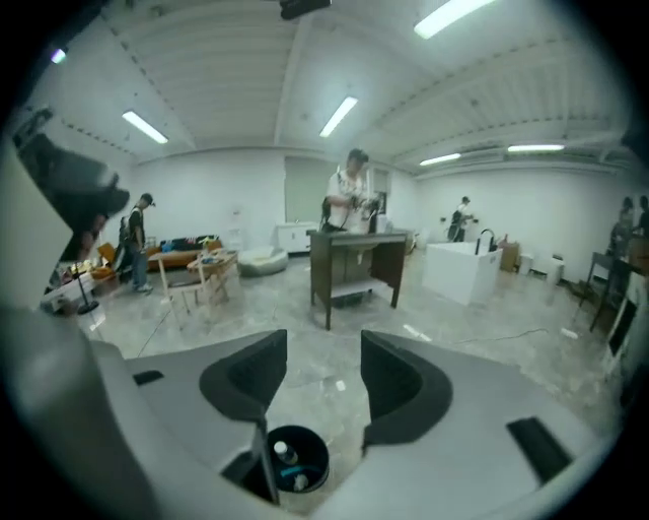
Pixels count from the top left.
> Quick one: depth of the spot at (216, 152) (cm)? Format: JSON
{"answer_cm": 266.8}
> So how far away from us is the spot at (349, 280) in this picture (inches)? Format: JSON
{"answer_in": 63.2}
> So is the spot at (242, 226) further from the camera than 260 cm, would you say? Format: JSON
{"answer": true}
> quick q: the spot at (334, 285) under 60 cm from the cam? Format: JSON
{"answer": false}
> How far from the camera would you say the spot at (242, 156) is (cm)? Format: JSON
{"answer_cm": 291.0}
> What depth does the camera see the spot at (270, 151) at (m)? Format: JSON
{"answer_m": 3.102}
